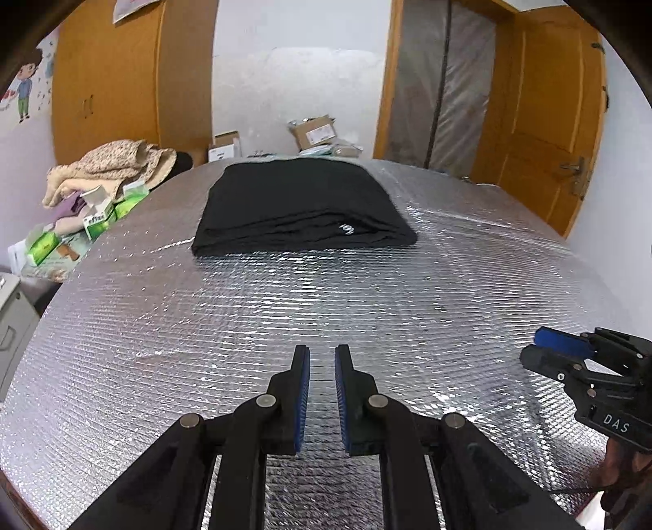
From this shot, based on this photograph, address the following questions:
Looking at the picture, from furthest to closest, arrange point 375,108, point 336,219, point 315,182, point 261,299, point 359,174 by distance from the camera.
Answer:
point 375,108, point 359,174, point 315,182, point 336,219, point 261,299

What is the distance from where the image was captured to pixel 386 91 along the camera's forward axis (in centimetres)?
101.3

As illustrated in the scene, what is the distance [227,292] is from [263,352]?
0.066 m

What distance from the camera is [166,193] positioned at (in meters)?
0.366

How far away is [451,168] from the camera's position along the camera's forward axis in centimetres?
153.3

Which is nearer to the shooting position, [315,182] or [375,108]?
[315,182]

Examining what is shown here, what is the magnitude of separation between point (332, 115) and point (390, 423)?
1440 millimetres

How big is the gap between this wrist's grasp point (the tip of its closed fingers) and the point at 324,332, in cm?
4.0

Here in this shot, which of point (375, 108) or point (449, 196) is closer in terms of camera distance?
point (449, 196)

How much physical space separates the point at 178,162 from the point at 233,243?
692 mm

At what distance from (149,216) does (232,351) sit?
0.927 ft

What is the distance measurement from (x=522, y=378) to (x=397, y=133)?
66.96 inches

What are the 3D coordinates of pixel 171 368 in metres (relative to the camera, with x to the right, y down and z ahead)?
(-0.100, 0.054, 0.136)

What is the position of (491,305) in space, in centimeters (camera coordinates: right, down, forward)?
(16.2, 1.9, 20.1)

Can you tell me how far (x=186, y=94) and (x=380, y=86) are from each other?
98.9cm

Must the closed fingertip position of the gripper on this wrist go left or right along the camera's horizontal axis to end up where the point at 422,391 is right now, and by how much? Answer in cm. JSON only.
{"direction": "right", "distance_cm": 6.3}

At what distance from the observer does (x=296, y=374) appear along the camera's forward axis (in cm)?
9.5

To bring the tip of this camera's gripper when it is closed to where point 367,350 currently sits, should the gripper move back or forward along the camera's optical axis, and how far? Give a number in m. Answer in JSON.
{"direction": "forward", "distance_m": 0.031}

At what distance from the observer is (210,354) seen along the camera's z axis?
14.8 centimetres

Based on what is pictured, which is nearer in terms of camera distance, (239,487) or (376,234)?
(239,487)

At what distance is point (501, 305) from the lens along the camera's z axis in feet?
0.661

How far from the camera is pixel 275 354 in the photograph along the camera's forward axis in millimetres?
154

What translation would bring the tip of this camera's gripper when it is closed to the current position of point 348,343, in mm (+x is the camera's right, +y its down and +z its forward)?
(17, 4, 35)

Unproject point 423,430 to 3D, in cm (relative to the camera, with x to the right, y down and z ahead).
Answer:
(3.4, 4.9, 6.9)

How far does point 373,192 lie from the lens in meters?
0.286

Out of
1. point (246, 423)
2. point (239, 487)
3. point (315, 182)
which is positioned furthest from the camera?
point (315, 182)

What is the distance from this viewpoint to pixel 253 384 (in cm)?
13.7
